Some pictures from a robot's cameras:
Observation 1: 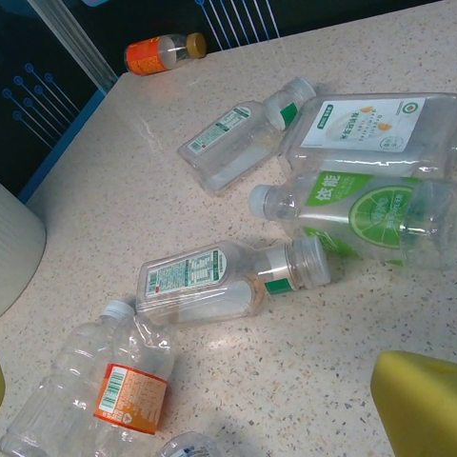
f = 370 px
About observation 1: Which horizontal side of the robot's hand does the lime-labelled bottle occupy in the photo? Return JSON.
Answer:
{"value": "right"}
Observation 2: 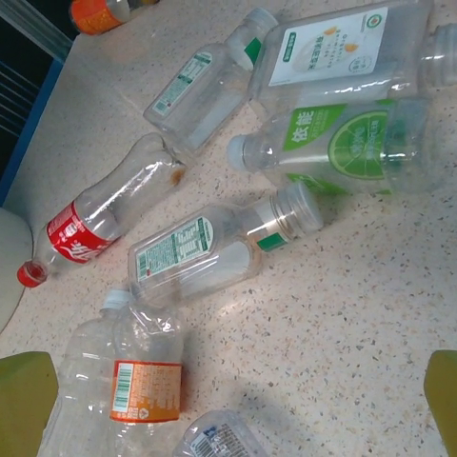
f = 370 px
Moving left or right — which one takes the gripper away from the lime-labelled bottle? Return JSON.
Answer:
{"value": "left"}
